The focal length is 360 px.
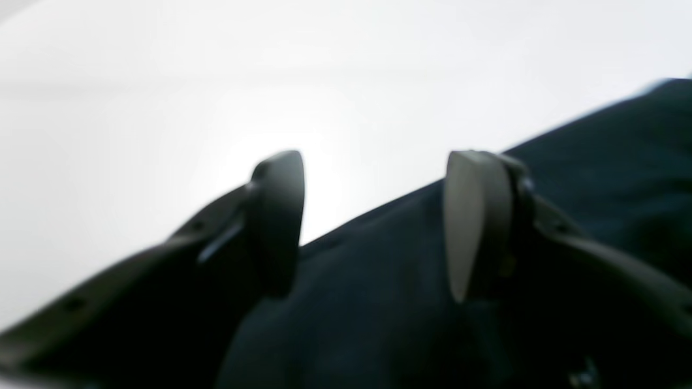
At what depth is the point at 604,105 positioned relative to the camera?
22.5 centimetres

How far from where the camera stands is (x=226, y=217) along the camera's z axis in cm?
8.6

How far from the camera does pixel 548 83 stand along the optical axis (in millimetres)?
240

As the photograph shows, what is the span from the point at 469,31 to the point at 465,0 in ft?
0.116

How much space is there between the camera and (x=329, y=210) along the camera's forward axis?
242 mm

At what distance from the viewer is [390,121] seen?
0.848 ft

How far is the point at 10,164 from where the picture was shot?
339 millimetres

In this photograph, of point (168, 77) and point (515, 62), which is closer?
point (515, 62)

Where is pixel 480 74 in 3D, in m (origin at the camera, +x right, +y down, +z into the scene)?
(0.100, -0.089, 0.256)

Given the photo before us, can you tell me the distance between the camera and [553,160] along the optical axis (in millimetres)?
221

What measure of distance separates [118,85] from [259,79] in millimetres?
144

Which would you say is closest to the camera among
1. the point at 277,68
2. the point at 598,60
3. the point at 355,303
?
the point at 355,303

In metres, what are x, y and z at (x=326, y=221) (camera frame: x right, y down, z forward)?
(-0.013, 0.018, 0.240)

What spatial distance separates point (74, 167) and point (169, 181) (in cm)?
9.9

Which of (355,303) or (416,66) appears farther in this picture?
(416,66)

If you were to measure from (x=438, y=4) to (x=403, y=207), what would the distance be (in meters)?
0.186

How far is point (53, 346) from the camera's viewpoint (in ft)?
0.169

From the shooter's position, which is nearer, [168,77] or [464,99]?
[464,99]

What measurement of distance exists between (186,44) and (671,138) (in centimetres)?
39.9

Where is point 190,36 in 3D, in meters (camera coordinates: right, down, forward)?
(-0.146, -0.150, 0.351)

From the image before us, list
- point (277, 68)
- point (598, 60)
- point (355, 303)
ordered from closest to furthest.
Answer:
point (355, 303)
point (598, 60)
point (277, 68)

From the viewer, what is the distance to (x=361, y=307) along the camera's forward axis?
188 mm

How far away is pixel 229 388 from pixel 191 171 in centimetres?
16.0
